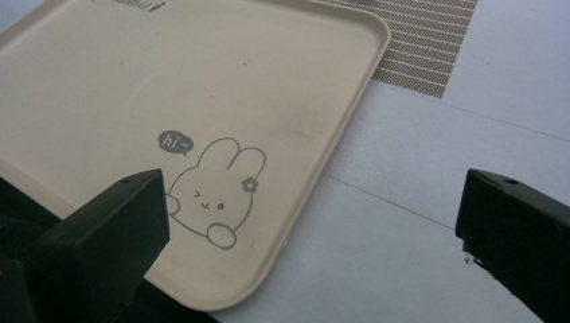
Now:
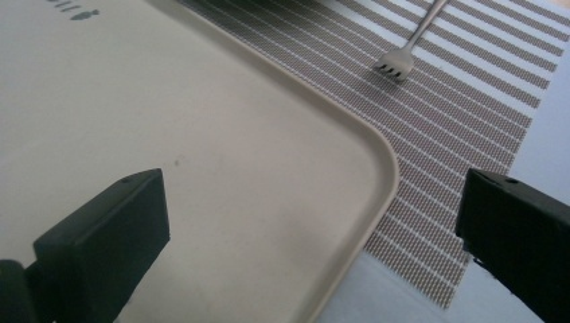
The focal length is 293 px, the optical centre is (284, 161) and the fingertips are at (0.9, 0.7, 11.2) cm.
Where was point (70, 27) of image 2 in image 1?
[151, 16]
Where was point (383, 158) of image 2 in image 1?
[377, 28]
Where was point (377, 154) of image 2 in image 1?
[373, 28]
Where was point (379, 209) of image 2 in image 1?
[377, 57]
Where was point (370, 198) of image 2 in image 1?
[373, 54]
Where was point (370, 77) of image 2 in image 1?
out of view
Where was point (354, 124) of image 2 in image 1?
[352, 14]
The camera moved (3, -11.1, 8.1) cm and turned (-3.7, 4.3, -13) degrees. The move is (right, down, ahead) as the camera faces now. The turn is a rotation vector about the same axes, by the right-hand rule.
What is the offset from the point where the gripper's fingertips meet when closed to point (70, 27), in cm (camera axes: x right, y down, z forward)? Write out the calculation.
Same point in image 1: (151, 16)
Lens distortion: small
With the camera's turn undone = (151, 16) rotated by (3.7, -4.3, 13) degrees = (159, -45)
Shift in x = 159 - 70 = 89 px
Pixels from centre = 159 - 284 = -125 px
Depth = (focal length * move right - pixels from centre * move ahead) / shift = (293 * 3 - (-125) * 8.1) / 89 = (879 - (-1012.5)) / 89 = 1891.5 / 89 = 21.3 cm
Right of the camera: about -15.7 cm
Down from the camera: about -9.8 cm
Offset = (right, down, depth) - fingertips = (-15.7, -9.8, 21.3) - (0.9, 0.7, 11.2) = (-16.6, -10.5, 10.1) cm
Would closing now pinch that exact spot? no
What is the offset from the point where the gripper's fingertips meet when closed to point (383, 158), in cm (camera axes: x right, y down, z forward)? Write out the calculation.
Same point in image 1: (377, 28)
Lens distortion: small
With the camera's turn undone = (377, 28) rotated by (3.7, -4.3, 13) degrees = (385, 31)
Shift in y = 31 - 158 = -127 px
Pixels from centre = 31 - 161 = -130 px
Depth = (focal length * move down - pixels from centre * move ahead) / shift = (293 * (-11.1) - (-130) * 8.1) / (-127) = (-3252.3 - (-1053)) / (-127) = -2199.3 / (-127) = 17.3 cm
Right of the camera = (x - centre x) * depth / focal length = (383 - 284) * 17.3 / 293 = 5.8 cm
Down from the camera = (y - centre y) * depth / focal length = (158 - 161) * 17.3 / 293 = -0.2 cm
Offset = (right, down, depth) - fingertips = (5.8, -0.2, 17.3) - (0.9, 0.7, 11.2) = (4.9, -0.9, 6.1) cm
Would closing now pinch that exact spot? no
